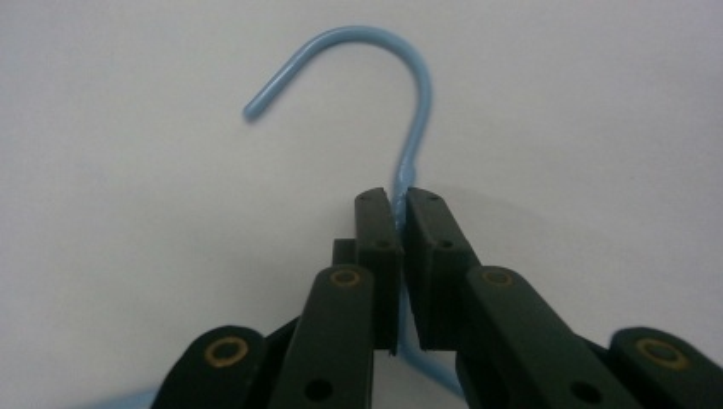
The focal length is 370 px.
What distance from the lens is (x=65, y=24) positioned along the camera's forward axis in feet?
0.455

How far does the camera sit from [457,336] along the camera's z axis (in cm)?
7.7

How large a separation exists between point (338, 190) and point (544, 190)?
0.206 ft

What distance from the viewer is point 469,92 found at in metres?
0.119

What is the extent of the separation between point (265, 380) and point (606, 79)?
0.128 meters

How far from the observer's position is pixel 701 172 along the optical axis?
0.108 metres

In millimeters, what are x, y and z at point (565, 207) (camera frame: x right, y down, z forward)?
(61, 1, 110)

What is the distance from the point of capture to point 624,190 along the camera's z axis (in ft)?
0.358

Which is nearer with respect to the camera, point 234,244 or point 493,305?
point 493,305

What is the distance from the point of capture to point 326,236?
0.115m

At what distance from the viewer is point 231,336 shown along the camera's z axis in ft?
0.198

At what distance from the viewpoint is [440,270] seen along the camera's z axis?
0.075 meters

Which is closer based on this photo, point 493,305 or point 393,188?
point 493,305

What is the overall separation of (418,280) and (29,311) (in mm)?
127

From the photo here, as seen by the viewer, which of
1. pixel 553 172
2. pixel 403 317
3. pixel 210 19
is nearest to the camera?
pixel 403 317

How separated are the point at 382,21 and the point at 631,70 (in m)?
0.081

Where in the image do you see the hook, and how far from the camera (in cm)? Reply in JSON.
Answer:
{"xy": [423, 94], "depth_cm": 12.1}

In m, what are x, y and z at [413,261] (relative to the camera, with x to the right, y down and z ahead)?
(0.012, 0.013, 0.085)
